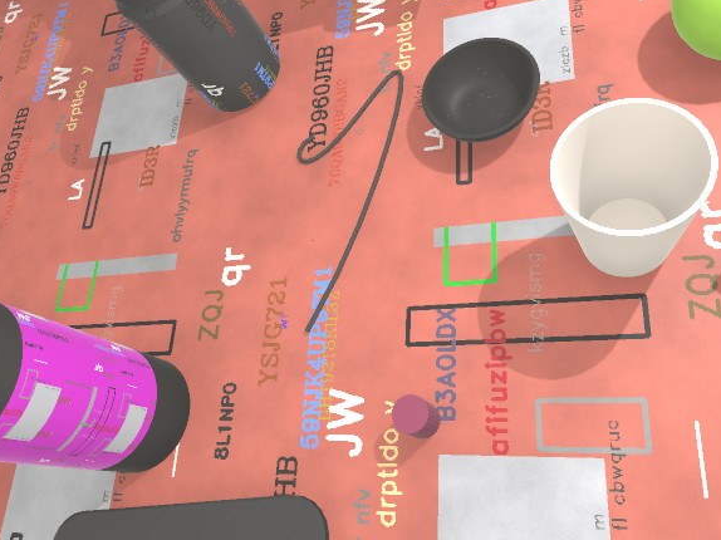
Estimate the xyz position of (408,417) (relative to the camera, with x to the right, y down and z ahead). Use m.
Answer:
(0.030, 0.091, 0.385)

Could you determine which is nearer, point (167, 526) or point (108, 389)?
point (108, 389)

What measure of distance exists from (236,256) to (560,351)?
0.26m

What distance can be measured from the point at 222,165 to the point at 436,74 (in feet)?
0.66

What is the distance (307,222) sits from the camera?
500mm

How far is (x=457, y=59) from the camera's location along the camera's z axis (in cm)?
47.7

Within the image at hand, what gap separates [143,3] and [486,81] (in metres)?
0.26

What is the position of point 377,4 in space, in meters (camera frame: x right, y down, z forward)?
(0.015, -0.236, 0.555)

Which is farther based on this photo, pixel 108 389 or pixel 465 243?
pixel 465 243

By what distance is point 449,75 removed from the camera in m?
0.48

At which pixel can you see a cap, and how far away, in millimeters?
(416, 417), 384 millimeters

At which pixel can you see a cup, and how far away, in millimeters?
[632, 181], 394 millimeters

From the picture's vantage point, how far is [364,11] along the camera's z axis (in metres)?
0.56

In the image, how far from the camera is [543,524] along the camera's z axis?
1.202 feet

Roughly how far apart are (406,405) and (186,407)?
182mm

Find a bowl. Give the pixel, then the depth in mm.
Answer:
(481, 89), 481 mm

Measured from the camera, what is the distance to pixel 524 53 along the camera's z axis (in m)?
0.45

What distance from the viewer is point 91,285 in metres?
0.56

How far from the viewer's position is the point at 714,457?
1.140ft
